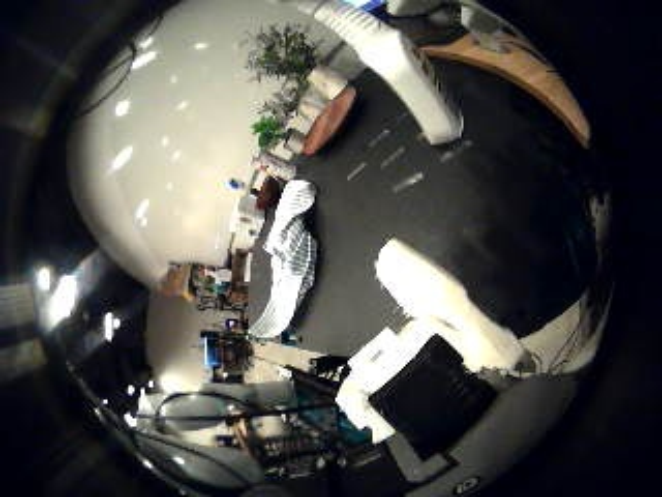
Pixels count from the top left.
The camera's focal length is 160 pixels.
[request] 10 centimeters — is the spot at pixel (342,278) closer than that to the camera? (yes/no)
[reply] no
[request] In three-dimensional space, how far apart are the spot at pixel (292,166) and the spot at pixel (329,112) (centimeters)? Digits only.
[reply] 26.7
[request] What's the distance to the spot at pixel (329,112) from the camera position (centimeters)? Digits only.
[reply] 43.5
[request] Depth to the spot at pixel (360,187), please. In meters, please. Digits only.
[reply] 0.281
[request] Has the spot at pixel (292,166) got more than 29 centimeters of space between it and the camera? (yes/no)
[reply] yes
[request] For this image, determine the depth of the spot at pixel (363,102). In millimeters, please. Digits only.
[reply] 352
